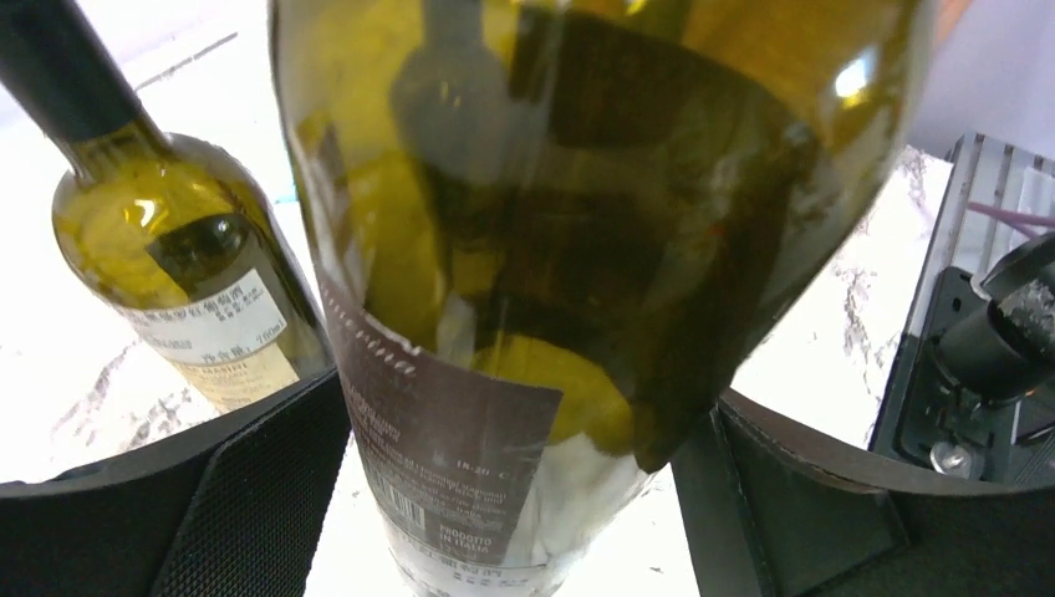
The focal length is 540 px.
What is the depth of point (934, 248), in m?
0.487
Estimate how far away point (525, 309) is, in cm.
6.6
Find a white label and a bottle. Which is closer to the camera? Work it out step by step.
White label: pixel (210, 332), depth ≈ 21.8 cm
Bottle: pixel (173, 248), depth ≈ 19.0 cm
Depths: 19.0 < 21.8
Closer to the camera: bottle
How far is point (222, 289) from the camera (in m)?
0.206
